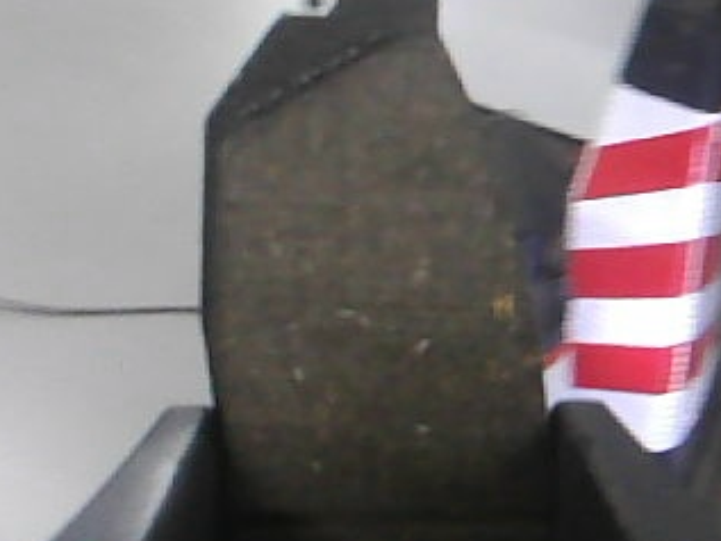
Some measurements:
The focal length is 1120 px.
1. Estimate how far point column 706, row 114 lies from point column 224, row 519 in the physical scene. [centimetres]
about 101.0 cm
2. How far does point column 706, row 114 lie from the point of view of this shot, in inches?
about 41.4 in
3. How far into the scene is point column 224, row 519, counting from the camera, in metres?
about 0.118 m
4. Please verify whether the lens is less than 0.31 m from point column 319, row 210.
yep
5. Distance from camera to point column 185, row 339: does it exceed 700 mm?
yep
